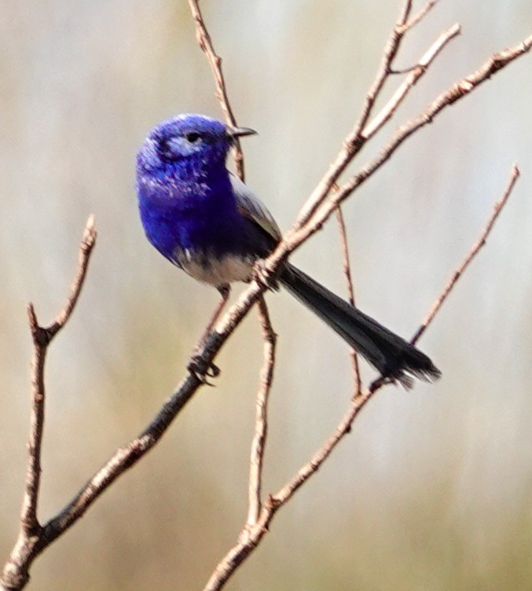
required jaw opening for the bird at (242,236): 3.3 centimetres
the vertical branch at (39,383) length estimate: 8.2 centimetres
the vertical branch at (39,383) depth from viewpoint: 27.2 centimetres
farther item, the branch at (392,145) vs the bird at (242,236): the bird
